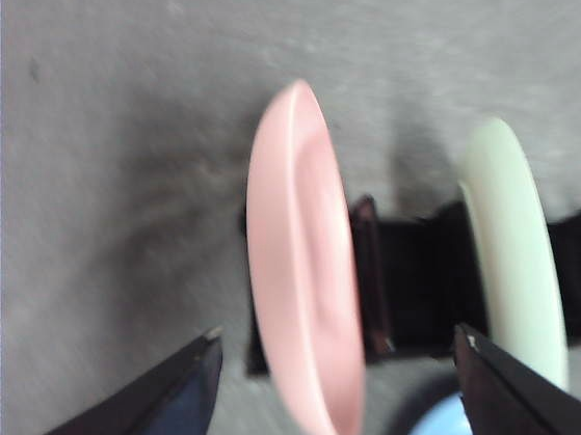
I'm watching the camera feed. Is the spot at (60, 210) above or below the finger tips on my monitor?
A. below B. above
B
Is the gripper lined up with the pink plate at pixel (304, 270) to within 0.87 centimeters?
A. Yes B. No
B
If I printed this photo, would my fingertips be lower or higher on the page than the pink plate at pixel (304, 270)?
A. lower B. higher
A
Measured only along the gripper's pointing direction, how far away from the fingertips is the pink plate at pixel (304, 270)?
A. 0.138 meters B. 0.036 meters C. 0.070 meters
C
